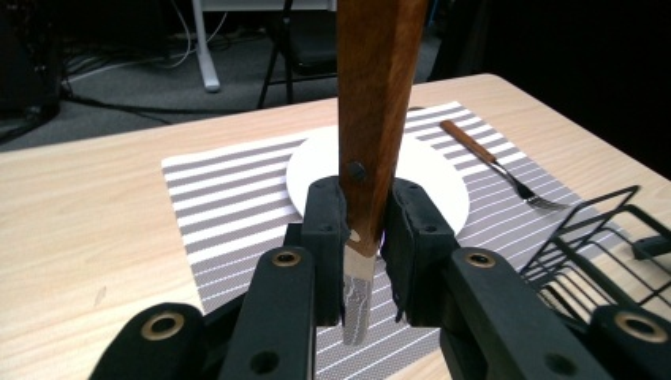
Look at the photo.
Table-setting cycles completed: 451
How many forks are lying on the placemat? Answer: Just one.
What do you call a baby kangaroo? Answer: A joey.
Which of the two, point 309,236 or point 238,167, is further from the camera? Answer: Point 238,167.
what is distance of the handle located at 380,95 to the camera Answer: 71 millimetres.
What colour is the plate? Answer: The plate is white.
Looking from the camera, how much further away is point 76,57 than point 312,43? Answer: 611 millimetres.
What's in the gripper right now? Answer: It's holding a utensil by its brown wooden handle.
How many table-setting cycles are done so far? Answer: 451 table-setting cycles are done.
